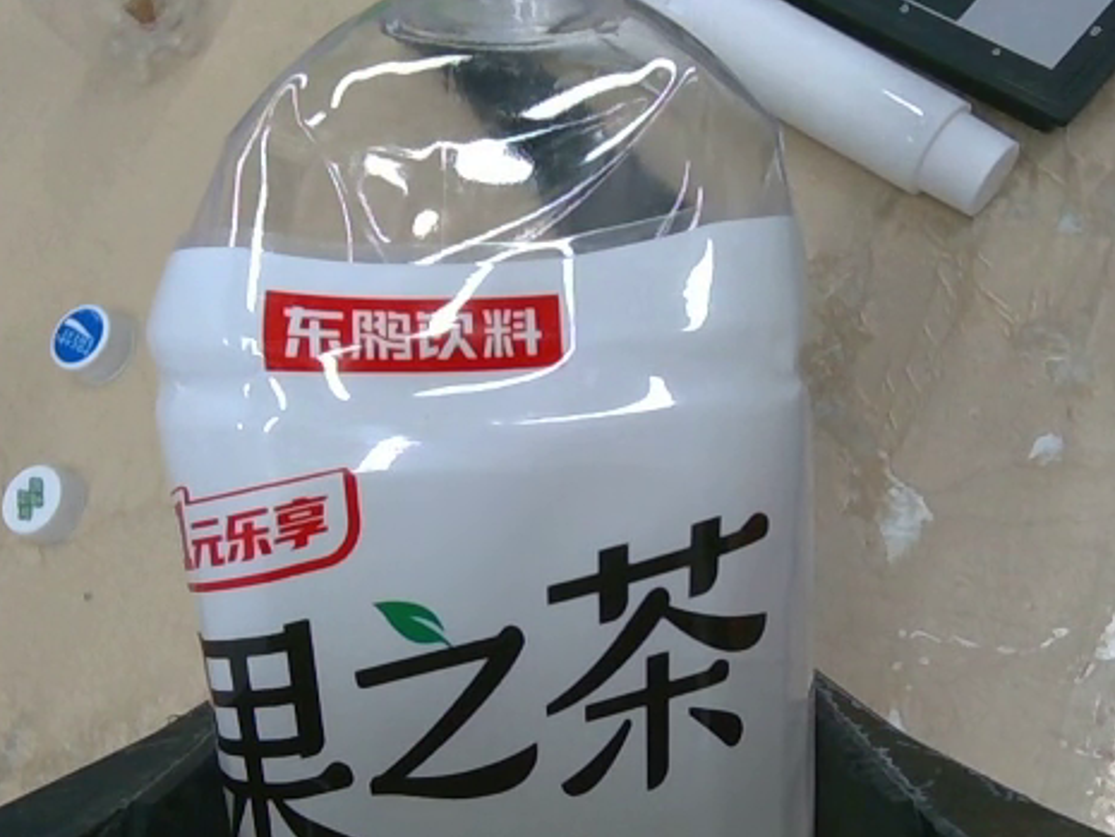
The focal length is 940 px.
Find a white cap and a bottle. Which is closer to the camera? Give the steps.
White cap: at (46, 497), depth ~ 36.6 cm
Bottle: at (473, 329), depth ~ 8.3 cm
Comparison: 8.3 < 36.6
Answer: bottle
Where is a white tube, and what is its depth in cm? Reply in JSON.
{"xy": [835, 89], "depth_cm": 30.3}
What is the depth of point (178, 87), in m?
0.427
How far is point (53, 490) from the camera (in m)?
0.366
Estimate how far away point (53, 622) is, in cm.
36.2
